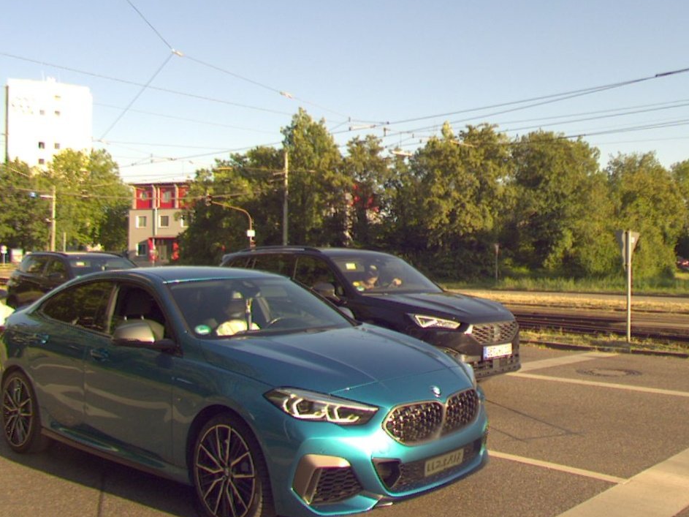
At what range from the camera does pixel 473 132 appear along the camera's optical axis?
172 ft

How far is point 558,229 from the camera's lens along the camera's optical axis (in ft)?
167

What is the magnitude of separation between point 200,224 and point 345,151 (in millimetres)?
22999

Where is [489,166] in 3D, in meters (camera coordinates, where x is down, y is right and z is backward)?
(-6.29, 10.23, -50.31)

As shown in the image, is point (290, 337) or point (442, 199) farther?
point (442, 199)

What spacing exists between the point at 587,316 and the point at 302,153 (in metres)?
48.9

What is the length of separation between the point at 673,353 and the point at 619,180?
6351 cm

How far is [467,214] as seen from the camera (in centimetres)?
4979

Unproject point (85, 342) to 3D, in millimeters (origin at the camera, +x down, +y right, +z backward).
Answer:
(557, -1742, -5184)

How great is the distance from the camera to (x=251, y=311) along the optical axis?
6181 mm

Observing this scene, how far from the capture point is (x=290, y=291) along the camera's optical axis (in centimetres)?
589

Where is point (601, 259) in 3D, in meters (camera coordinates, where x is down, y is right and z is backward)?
(0.08, 18.48, -50.74)

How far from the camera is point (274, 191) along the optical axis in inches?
2712

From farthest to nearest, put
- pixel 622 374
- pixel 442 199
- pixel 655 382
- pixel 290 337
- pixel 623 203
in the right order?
pixel 623 203 → pixel 442 199 → pixel 622 374 → pixel 655 382 → pixel 290 337

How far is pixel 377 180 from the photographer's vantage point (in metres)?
61.4

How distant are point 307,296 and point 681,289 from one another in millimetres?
31745

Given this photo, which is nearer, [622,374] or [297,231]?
[622,374]

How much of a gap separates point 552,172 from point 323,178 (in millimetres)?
18830

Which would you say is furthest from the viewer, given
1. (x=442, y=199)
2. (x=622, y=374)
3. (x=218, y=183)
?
(x=218, y=183)

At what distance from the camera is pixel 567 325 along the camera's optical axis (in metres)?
17.8

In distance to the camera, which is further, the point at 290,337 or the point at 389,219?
the point at 389,219

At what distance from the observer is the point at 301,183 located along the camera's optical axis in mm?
67591

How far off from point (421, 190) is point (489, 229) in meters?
10.7
